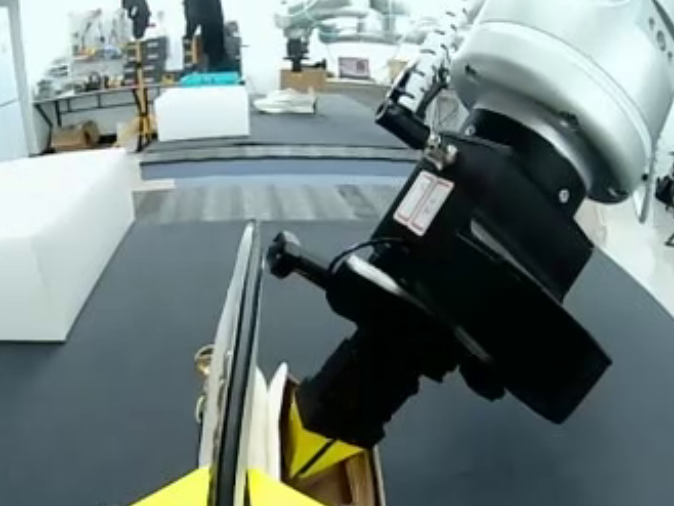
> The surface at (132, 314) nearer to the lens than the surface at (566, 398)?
no
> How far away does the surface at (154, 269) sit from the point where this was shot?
62 cm
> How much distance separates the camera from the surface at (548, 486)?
34 cm
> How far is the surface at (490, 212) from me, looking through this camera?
15 cm
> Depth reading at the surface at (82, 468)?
29 cm
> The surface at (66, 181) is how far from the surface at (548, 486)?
72 cm
